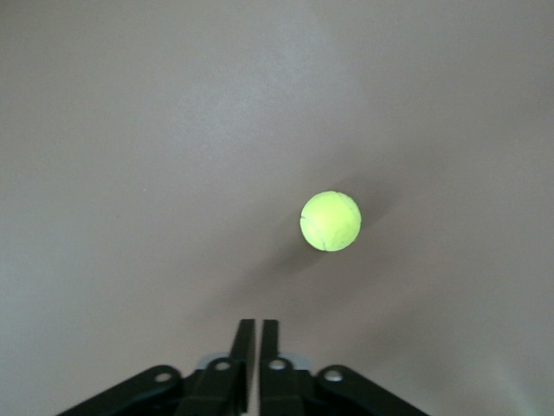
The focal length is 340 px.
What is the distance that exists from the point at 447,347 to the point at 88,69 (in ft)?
1.784

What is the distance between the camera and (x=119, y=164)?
384mm

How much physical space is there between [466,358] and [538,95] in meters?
0.332

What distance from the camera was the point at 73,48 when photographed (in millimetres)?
361

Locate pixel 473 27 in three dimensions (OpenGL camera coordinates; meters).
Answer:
(0.212, 0.203, -0.365)

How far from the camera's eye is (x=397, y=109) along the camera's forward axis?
1.243 ft

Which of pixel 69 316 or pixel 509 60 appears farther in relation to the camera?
pixel 69 316

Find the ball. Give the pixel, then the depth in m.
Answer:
(330,221), 0.350 m

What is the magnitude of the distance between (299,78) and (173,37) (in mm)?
144

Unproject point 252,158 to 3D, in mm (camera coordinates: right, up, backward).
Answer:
(-31, 61, -385)

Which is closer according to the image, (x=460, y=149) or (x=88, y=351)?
(x=460, y=149)

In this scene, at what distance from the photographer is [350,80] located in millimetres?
373

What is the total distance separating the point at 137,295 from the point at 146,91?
241 mm

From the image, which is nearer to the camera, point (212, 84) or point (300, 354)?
point (212, 84)

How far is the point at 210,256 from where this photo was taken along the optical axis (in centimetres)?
40.4

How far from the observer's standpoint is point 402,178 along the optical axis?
15.46 inches

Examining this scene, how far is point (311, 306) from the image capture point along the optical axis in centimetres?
41.8

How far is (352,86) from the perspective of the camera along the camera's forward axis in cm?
37.4
